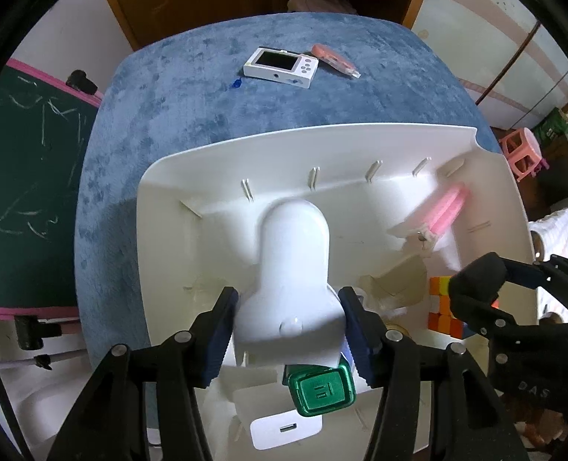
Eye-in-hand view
(1) Determine whether the colourful puzzle cube at (x=439, y=304) is positioned farther from the camera than the white charger at (x=285, y=427). Reply YES or NO.
Solution: YES
(2) Could you estimate how far the pink case at (x=333, y=59) is from the camera, in cm? Roughly is fine.
Solution: The camera is 23 centimetres from the pink case at (x=333, y=59).
(3) Please compute the straight-line distance between the white storage bin at (x=166, y=208) and the spot at (x=368, y=287). I need it in cm. Roughly is fine.
Solution: It comes to 17 centimetres.
(4) Which object lies further away from the lens, the white storage bin at (x=166, y=208) or the pink hair clip at (x=443, y=212)?
Solution: The more distant is the pink hair clip.
(5) Find the difference in distance from the camera, the white handheld console at (x=281, y=66) versus the green box at (x=320, y=392). I need it in cm. Roughly is fine.
Solution: 13 centimetres behind.
